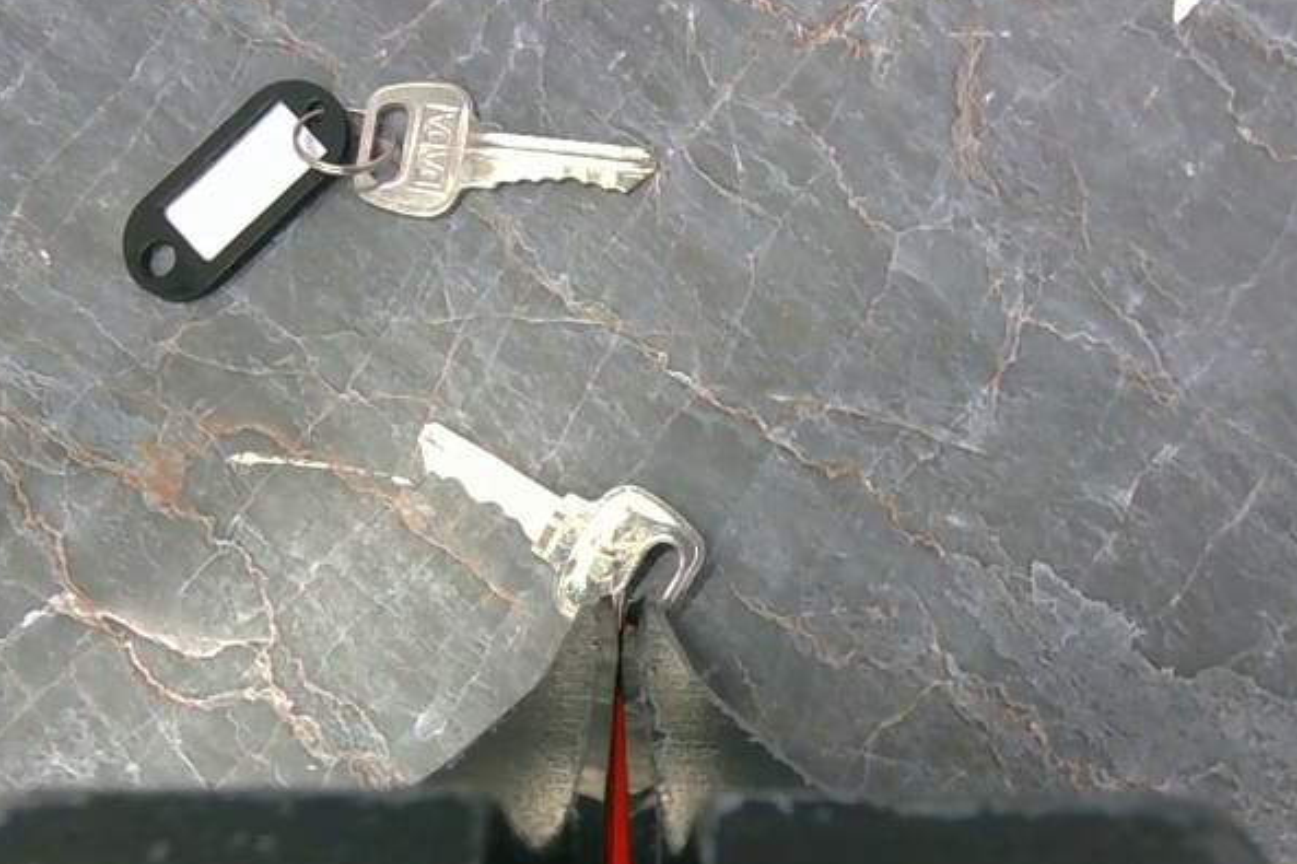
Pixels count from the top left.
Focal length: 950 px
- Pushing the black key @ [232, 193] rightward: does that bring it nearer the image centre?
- yes
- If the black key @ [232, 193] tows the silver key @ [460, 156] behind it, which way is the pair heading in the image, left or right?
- left
